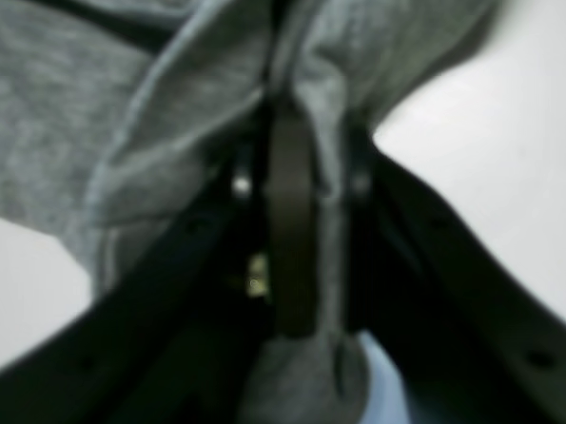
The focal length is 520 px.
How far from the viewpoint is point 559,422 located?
4.8 cm

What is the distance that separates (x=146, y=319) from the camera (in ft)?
0.219

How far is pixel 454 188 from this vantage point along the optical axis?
13.8 cm

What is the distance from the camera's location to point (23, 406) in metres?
0.055

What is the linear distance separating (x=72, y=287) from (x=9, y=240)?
0.025 meters

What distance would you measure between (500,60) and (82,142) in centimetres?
11.2

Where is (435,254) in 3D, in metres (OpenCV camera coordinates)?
(0.022, 0.006, 0.074)

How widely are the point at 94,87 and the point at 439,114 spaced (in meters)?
0.091

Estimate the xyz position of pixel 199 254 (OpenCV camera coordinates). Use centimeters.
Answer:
(-1.2, 0.6, 7.9)

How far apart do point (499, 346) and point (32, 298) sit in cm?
14.4

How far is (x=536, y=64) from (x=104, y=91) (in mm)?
114

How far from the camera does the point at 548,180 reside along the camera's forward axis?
133 millimetres

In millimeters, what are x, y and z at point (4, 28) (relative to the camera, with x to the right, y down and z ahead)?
(-73, -49, 139)

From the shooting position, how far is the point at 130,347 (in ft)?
0.205

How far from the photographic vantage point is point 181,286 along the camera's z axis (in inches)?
2.84

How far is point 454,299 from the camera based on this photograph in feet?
0.215

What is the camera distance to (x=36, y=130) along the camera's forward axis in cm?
13.4
